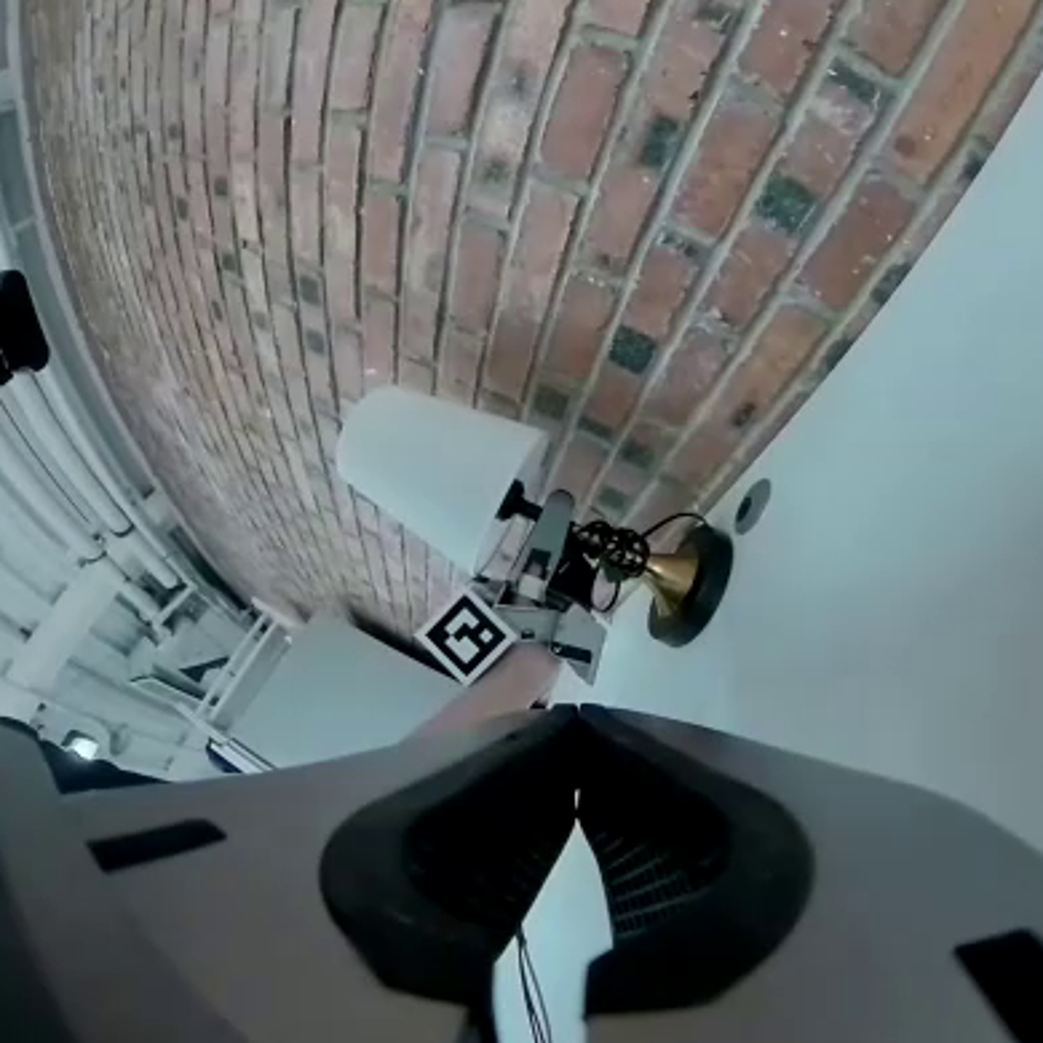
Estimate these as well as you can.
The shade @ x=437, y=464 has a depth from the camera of 33.5 cm.
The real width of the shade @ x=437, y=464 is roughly 12.0 cm.
